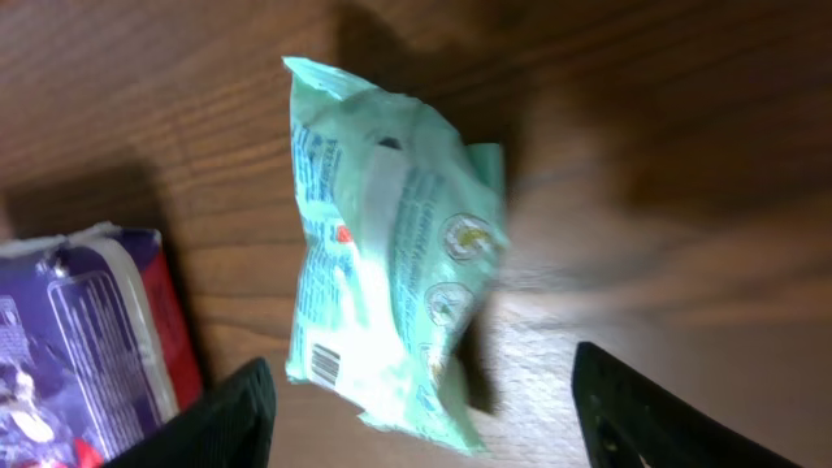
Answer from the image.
- Compute the x-y correction (gripper frame, no approach) needed to point the gripper at the packet @ (399, 189).
- 0.3 cm left, 3.9 cm up
- Determine the left-right offset of the purple pack from the fingertips.
- 12.5 cm left
- What forward advance puts the fingertips level with the packet @ (399, 189)?
- 2.3 cm
- How far does the hand need to go straight ahead to be even with the purple pack?
- 5.5 cm
